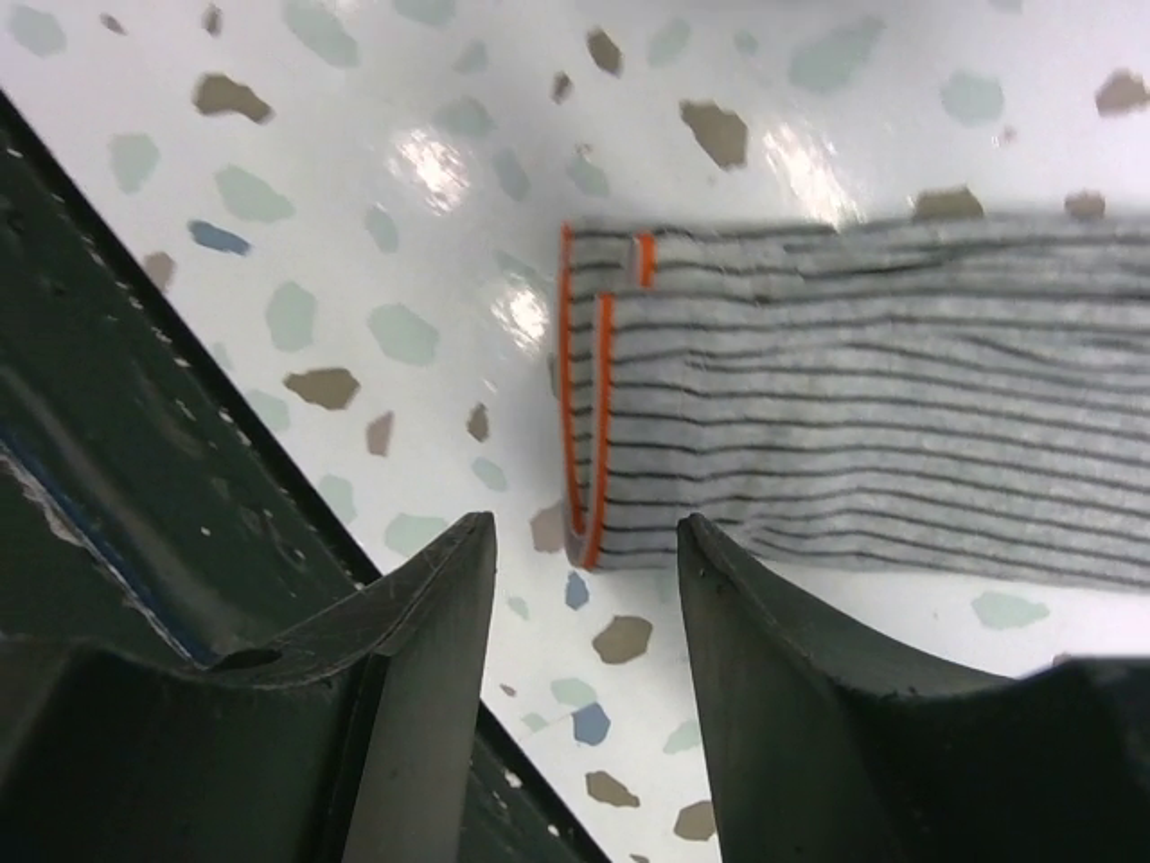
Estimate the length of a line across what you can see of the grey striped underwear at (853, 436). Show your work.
Real size ≈ 9.0 cm
Endpoints: (853, 229), (853, 569)
Size in the image = 569 − 229 = 340 px
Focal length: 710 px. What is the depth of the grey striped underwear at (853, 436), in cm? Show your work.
Depth = focal length × real size / size in the image = 710 × 9.0 / 340 = 18.8 cm
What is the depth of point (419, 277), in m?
0.181
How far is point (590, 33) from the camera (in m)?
0.160
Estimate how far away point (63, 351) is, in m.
0.193
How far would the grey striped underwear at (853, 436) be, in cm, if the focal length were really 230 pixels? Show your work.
Depth = focal length × real size / size in the image = 230 × 9.0 / 340 = 6.1 cm
